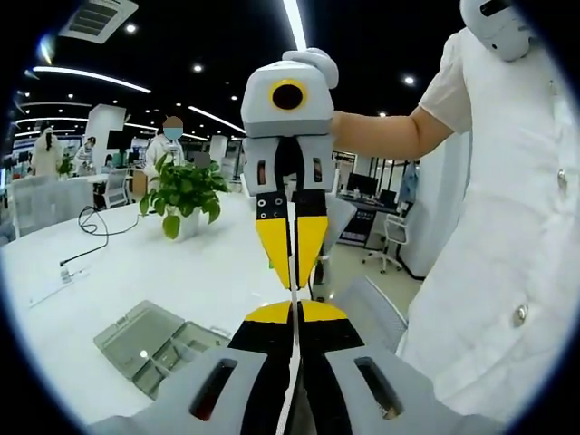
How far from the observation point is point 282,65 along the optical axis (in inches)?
4.42

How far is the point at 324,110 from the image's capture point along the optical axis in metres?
0.137

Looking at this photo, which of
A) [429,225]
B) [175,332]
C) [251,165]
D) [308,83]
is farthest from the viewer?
[429,225]

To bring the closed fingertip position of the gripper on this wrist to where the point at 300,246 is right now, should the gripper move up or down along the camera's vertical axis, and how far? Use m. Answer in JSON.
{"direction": "up", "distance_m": 0.040}

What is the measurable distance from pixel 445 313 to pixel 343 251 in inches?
105.54

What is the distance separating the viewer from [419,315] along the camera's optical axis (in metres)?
0.152

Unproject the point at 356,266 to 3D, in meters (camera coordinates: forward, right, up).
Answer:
(2.254, 0.779, -0.630)

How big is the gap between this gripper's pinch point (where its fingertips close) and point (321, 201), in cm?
7.3

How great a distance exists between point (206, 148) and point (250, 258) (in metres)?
5.562

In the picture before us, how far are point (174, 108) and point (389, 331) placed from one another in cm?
606.9

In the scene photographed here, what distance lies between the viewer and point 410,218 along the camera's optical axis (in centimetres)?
238.7

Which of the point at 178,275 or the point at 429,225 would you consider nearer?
the point at 178,275

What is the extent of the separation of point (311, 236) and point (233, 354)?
0.278ft

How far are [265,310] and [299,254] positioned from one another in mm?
42

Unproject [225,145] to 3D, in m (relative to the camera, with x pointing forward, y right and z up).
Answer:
(5.034, -2.015, 2.070)

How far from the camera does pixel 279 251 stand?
119 mm

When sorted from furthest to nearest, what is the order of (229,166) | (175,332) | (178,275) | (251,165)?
(229,166) → (178,275) → (175,332) → (251,165)

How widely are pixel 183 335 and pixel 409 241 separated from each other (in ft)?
8.888

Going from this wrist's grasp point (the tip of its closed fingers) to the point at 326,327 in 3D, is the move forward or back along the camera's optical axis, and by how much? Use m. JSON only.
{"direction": "back", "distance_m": 0.040}

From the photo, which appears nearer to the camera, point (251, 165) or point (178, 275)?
point (251, 165)

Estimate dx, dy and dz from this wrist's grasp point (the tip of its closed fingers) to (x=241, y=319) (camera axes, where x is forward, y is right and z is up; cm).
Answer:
(22.7, -11.3, -15.4)

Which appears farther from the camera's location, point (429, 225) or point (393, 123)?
point (429, 225)

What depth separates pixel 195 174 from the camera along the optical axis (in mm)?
596

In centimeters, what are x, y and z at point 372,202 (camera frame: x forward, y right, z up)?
(300.4, 131.0, 23.6)

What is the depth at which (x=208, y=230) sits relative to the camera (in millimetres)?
785

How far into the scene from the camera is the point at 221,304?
375mm

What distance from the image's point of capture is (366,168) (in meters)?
5.164
